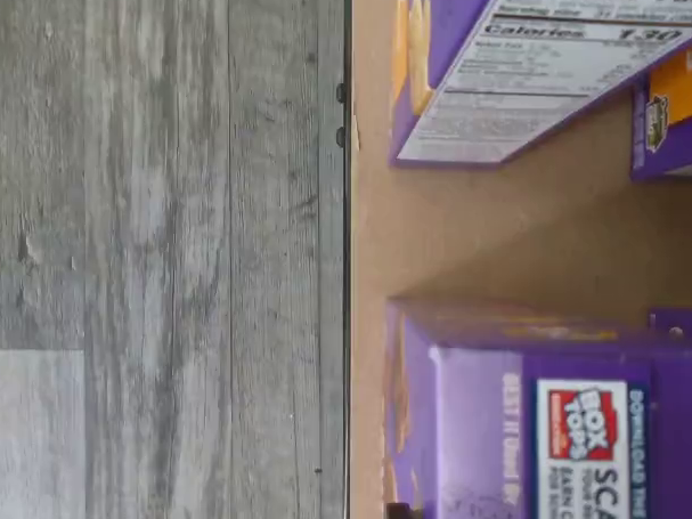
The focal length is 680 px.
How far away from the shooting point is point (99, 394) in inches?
14.32

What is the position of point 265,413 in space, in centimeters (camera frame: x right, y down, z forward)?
(-4.3, 8.2, 36.7)

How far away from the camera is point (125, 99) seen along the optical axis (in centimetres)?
36.6

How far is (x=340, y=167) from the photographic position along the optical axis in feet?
1.215

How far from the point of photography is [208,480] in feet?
1.197

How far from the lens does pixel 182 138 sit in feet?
1.205

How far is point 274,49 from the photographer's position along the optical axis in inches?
14.54

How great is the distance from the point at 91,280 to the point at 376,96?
180mm

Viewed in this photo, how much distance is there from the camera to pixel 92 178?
0.365m

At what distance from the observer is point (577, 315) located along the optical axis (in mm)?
301

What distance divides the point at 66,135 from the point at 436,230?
20.3 centimetres

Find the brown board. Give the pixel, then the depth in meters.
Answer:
[493,234], 0.301 meters

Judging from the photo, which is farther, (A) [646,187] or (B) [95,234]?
(B) [95,234]

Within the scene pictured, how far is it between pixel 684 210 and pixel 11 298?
13.02 inches

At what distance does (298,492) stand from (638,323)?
193 mm

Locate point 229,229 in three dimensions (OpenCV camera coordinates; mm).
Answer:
(-62, -16, 368)

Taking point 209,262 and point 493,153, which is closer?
point 493,153

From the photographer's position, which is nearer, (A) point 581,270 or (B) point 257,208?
(A) point 581,270
